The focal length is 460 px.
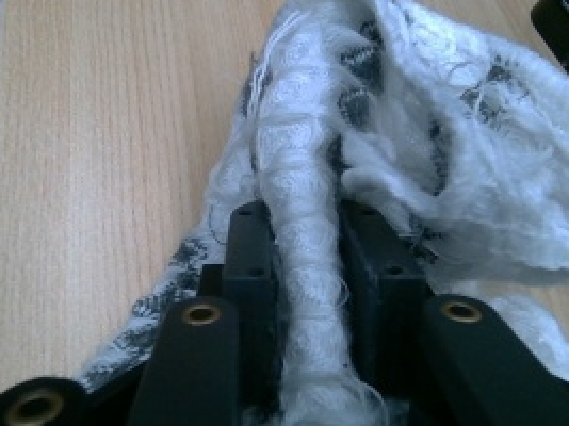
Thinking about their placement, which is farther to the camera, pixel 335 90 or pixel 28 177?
pixel 28 177

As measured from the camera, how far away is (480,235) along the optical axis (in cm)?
8.6

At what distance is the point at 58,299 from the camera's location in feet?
0.356

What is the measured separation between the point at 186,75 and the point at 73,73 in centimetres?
3.4

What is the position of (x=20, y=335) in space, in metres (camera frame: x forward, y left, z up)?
(0.104, 0.061, -0.028)

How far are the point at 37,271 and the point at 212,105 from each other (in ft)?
0.221

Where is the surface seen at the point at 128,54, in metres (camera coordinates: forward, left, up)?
(0.143, 0.049, 0.050)

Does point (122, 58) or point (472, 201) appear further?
point (122, 58)

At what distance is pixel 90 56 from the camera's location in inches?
5.53

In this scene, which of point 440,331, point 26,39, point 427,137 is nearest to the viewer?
point 440,331

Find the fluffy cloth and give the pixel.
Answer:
(452,133)

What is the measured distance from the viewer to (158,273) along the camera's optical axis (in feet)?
0.374

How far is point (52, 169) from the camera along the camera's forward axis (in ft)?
0.401

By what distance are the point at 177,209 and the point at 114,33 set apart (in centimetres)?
6.8

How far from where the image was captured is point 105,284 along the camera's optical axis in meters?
0.112

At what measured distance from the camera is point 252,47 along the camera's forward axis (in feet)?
0.498

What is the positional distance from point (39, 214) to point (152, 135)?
0.122 feet

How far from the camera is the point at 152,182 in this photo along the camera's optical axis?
12.5 cm
